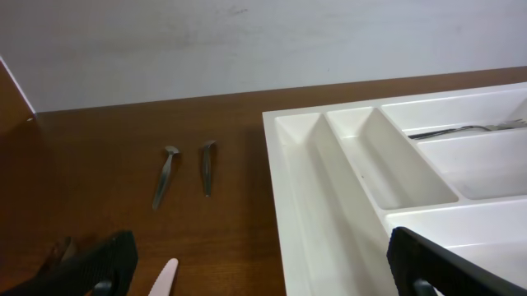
> From the wrist camera, does the white tray near column 467, row 210 show up left or right of the gripper? Use a full sentence.
The lateral correction needed for the white tray near column 467, row 210 is to the right.
> Quick one: lateral offset from the jaws to the metal spoon near column 170, row 149? Use a full sentence.
The horizontal offset in the image from the tool tip to the metal spoon near column 170, row 149 is 15.3 centimetres left.
> how far in front of the tool tip is the white tray near column 467, row 210, along the approach
Use a full sentence.
Along the gripper's pointing direction, the white tray near column 467, row 210 lies ahead of the fingertips by 11.8 centimetres.
> how much further forward from fingertips to the metal spoon near column 170, row 149
Use a full sentence.
The fingertips would draw even with the metal spoon near column 170, row 149 after a forward move of 32.2 centimetres.
